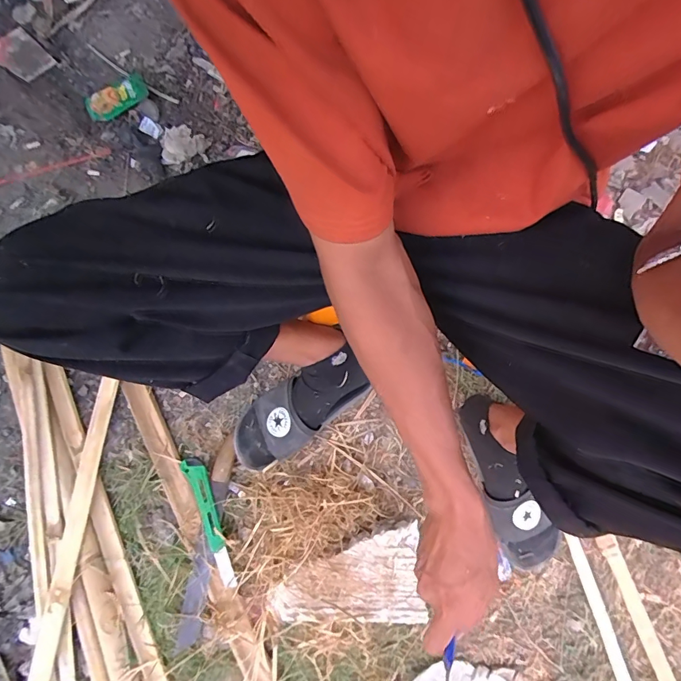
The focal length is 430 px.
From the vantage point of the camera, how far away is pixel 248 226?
0.403 meters

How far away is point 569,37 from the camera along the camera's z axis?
0.205 meters

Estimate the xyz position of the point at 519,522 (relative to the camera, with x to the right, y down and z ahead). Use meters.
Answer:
(0.260, 0.264, 0.623)

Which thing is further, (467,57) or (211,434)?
(211,434)

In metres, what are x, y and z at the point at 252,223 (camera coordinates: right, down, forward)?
(-0.082, -0.110, 0.404)

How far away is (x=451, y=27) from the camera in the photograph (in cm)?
19.6

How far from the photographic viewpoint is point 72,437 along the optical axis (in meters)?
0.687

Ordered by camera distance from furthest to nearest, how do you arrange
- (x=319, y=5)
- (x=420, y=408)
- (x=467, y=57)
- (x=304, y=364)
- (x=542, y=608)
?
(x=542, y=608) > (x=304, y=364) > (x=420, y=408) > (x=467, y=57) > (x=319, y=5)

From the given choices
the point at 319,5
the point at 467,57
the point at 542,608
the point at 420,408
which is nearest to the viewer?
the point at 319,5

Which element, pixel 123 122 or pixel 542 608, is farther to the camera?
pixel 123 122

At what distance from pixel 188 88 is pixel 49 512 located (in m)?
0.805

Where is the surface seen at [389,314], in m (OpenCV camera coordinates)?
(0.038, -0.020, 0.335)

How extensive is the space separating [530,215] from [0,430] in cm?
82.8

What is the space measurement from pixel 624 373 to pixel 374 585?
467 mm

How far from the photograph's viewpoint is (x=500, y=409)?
0.591 meters

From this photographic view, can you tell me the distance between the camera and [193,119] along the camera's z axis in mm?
853

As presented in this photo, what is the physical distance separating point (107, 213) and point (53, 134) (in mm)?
588

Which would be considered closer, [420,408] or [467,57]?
[467,57]

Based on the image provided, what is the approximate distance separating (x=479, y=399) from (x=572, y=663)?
0.422 meters

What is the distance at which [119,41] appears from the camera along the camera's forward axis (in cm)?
86.6

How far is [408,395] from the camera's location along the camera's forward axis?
34.9cm

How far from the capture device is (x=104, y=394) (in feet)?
2.221

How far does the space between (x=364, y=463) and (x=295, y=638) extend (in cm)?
26.7
